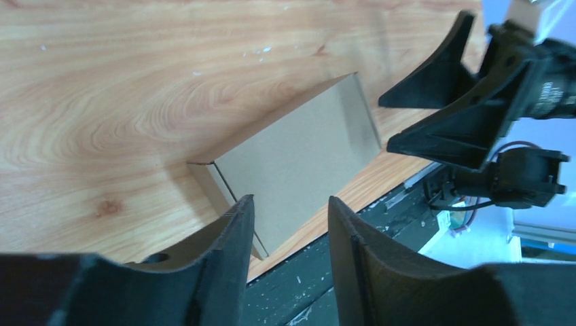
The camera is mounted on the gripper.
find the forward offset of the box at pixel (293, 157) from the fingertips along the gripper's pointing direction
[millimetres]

Approx. 81 millimetres.

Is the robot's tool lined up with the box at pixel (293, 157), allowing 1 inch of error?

No.

